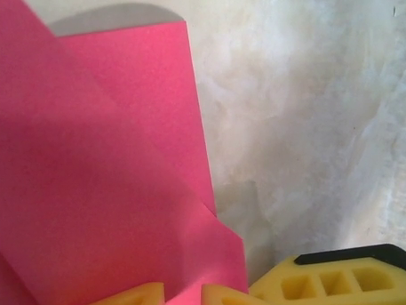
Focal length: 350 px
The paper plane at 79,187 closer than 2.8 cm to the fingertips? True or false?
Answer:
False
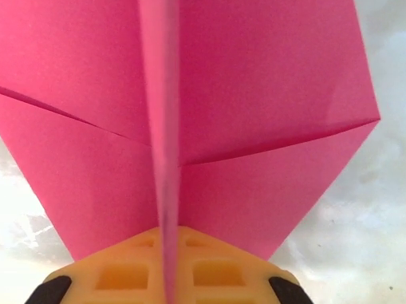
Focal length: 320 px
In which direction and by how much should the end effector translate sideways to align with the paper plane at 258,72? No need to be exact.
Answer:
2 cm to the right
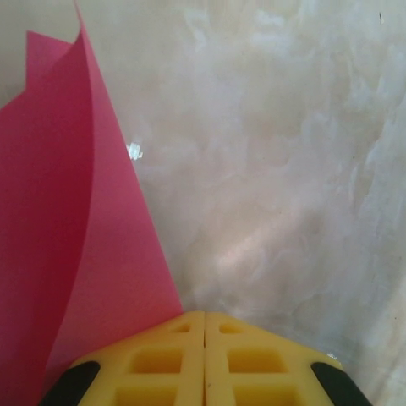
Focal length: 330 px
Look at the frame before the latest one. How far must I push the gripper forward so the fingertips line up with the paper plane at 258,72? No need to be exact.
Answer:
~1 cm
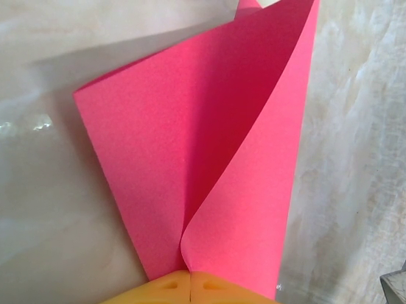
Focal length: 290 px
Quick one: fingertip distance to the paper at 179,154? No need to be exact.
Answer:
~4 cm
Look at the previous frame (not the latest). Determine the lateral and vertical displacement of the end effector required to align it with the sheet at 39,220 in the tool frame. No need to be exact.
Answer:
3 cm to the left and 4 cm up
